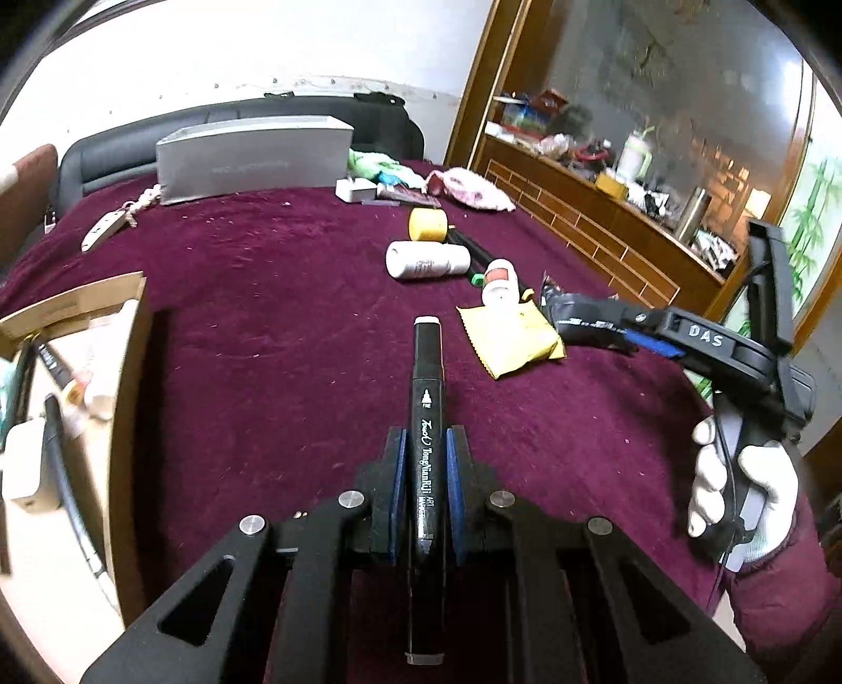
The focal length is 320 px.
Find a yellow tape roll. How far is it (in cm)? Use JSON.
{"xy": [428, 225], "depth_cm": 33.9}
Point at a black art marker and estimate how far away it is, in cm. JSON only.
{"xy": [428, 368], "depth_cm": 13.2}
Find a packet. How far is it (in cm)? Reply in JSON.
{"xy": [578, 316], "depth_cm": 27.4}
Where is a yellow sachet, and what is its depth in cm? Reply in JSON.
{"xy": [507, 336], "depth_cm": 23.4}
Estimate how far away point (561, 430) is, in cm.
21.4
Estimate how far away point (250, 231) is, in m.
0.306
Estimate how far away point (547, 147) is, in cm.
101.7
